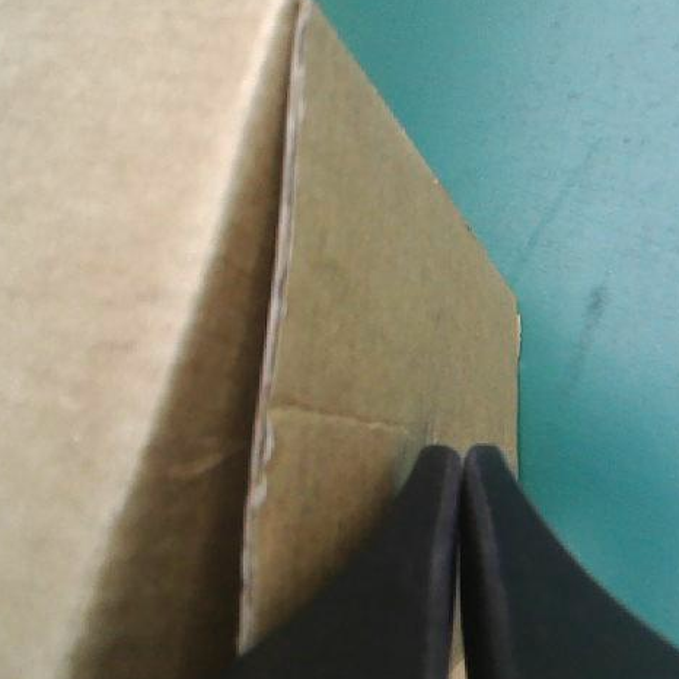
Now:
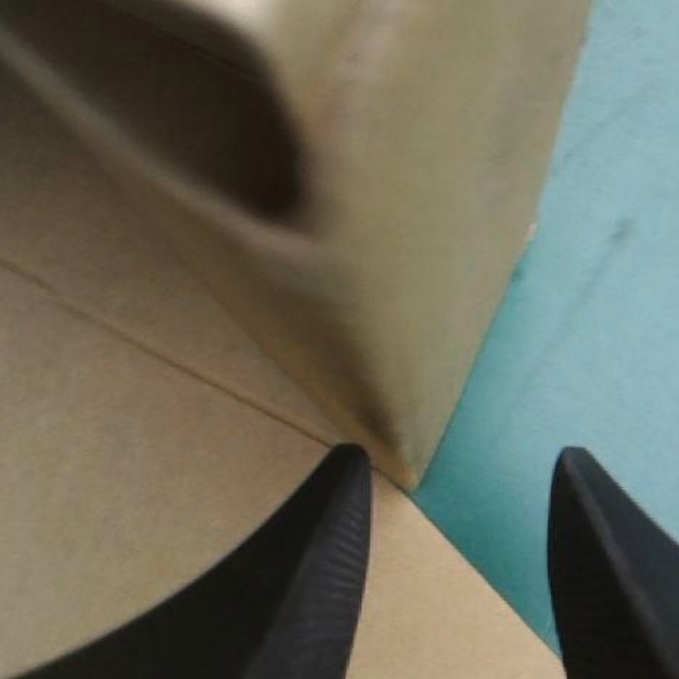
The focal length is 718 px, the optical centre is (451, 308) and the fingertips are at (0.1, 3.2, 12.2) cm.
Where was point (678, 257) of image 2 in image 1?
[653, 311]
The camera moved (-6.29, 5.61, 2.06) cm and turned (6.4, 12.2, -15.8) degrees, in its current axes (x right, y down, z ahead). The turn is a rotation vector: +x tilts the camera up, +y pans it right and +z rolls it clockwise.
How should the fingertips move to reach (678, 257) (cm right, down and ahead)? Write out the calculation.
In image 1: (653, 311)
Lens distortion: small
Corrected for the turn = (653, 311) rotated by (-6.4, -12.2, 15.8) degrees = (479, 422)
Parallax in x = 479 − 678 = -199 px
Pixels from centre = 479 − 451 = 28 px
Depth = (focal length × move right − pixels from centre × move ahead) / parallax = (718 × (-6.29) − 28 × 2.06) / (-199) = (-4516.22 − 57.68) / (-199) = -4573.9 / (-199) = 23.0 cm
Right of the camera = (x − centre x) × depth / focal length = (678 − 451) × 23.0 / 718 = 7.3 cm
Down from the camera = (y − centre y) × depth / focal length = (257 − 308) × 23.0 / 718 = -1.6 cm
From the fingertips = (right, down, depth) − fingertips = (7.3, -1.6, 23.0) − (0.1, 3.2, 12.2) = (7.2, -4.8, 10.8) cm
Would closing now pinch that exact spot? no
